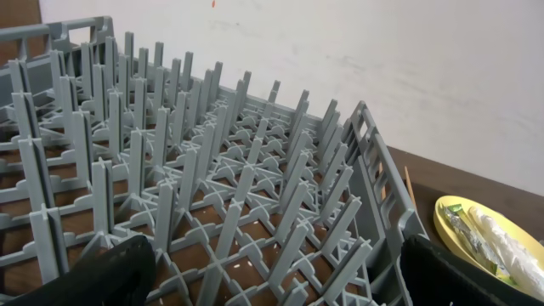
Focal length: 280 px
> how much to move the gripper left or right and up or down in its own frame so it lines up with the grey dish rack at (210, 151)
7.2 cm to the left, 6.5 cm down
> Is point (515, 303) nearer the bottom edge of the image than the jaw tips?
yes
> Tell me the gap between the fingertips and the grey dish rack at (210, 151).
23.3 cm
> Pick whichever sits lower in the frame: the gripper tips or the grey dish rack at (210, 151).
the gripper tips
